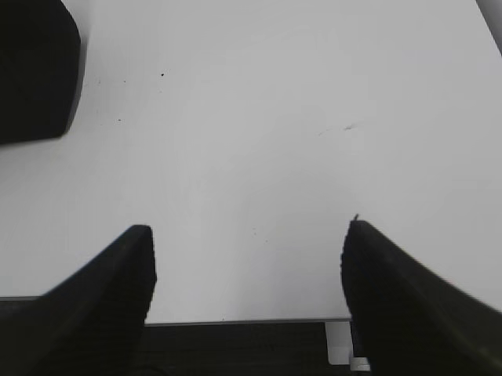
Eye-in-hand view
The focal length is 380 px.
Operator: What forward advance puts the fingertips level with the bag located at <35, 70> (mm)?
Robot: It's 293 millimetres.
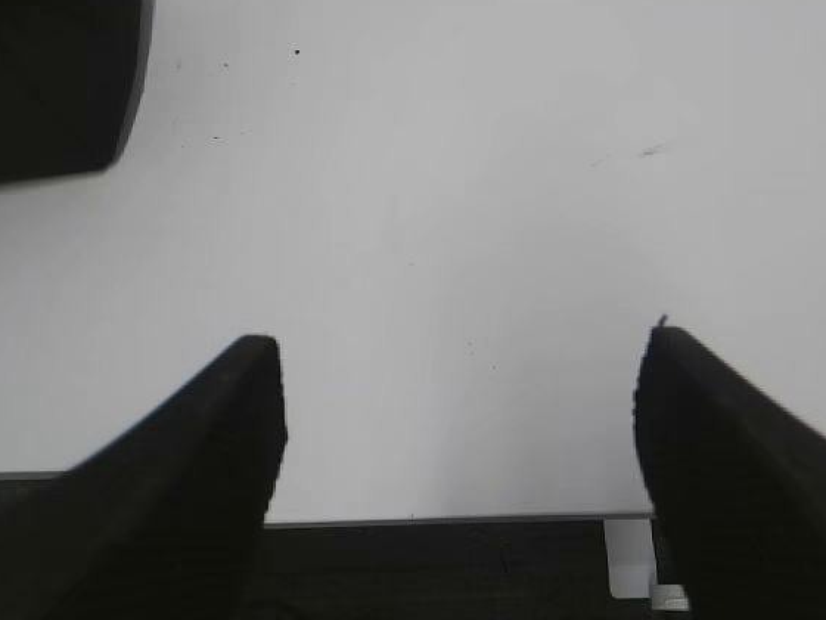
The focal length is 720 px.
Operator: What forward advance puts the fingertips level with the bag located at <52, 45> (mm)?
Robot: It's 287 millimetres.
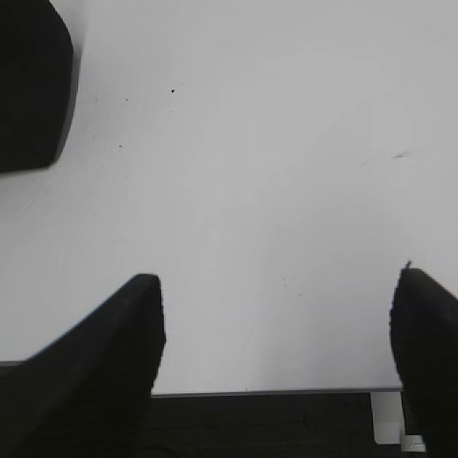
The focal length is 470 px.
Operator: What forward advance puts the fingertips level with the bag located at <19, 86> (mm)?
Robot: It's 293 millimetres.
